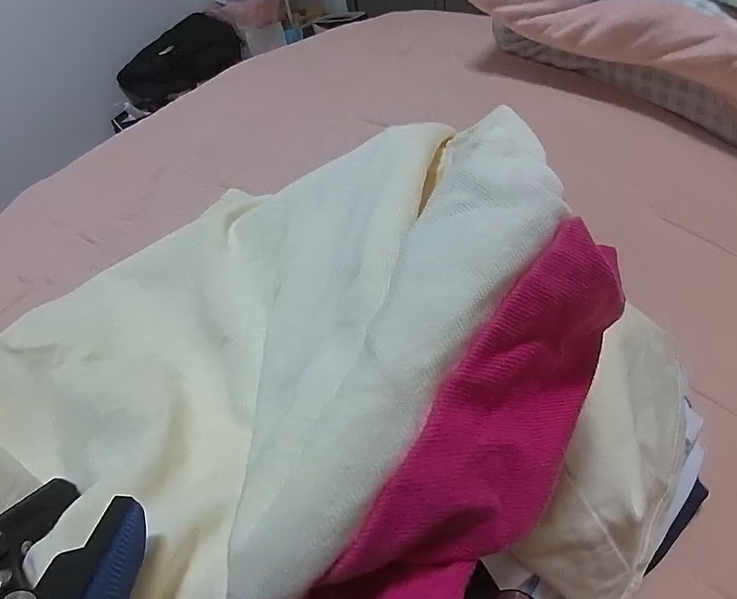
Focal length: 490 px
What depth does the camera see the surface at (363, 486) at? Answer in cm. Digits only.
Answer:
7.5
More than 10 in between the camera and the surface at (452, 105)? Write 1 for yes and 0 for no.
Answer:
1
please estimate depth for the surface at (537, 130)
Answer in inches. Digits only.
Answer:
22.5
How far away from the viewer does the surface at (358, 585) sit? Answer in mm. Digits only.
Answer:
81
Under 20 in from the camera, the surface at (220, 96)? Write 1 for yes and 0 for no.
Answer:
0
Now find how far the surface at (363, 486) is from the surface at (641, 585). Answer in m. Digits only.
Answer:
0.223
